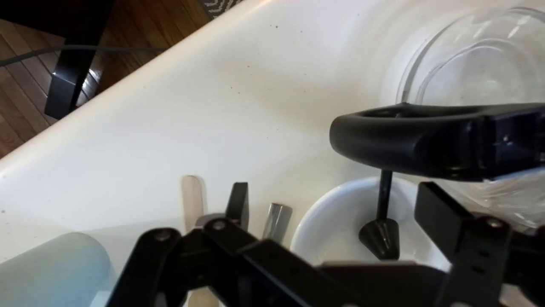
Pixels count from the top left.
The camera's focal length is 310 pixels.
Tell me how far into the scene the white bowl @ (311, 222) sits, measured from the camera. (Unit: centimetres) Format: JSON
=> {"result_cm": 25.4}
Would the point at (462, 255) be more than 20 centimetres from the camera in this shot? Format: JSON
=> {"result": false}
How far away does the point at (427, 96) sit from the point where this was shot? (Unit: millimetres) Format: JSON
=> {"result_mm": 256}
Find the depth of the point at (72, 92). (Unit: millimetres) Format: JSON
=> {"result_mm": 968}
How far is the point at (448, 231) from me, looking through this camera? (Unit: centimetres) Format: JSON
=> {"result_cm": 13.1}
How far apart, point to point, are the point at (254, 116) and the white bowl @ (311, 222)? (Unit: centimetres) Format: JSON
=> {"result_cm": 9.7}
